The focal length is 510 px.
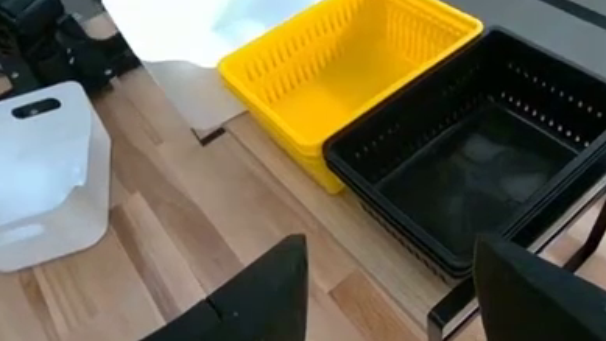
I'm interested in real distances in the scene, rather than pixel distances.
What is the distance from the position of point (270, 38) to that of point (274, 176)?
0.756 feet

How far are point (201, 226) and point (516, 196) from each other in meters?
0.35

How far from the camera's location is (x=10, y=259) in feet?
1.79

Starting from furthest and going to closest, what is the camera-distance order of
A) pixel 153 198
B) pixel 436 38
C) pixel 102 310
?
pixel 153 198, pixel 102 310, pixel 436 38

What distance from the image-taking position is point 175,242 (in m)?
0.55

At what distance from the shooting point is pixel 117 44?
0.78m

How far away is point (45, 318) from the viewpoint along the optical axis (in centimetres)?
52.2

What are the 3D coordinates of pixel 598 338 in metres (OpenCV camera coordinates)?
(0.037, 0.021, 0.059)

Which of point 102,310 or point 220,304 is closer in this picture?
point 220,304

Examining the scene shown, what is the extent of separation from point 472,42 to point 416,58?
0.07 meters

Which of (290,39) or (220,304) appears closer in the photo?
(220,304)

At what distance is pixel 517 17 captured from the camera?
1961 millimetres

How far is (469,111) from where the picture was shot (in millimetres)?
347

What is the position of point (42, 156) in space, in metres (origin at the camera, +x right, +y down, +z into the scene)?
(-0.322, -0.018, 0.659)

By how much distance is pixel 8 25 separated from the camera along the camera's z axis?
0.62 m

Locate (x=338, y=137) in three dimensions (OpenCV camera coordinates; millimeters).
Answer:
(22, -19, 297)

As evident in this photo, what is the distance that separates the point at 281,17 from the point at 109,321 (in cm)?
34.5

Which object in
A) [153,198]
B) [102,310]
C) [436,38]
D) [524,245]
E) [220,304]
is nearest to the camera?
[220,304]

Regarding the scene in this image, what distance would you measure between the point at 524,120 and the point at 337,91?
0.470 feet

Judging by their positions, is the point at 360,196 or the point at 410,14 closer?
the point at 360,196

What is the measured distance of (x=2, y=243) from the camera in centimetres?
52.3

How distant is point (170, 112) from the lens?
68.5cm

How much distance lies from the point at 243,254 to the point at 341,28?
25.0 cm
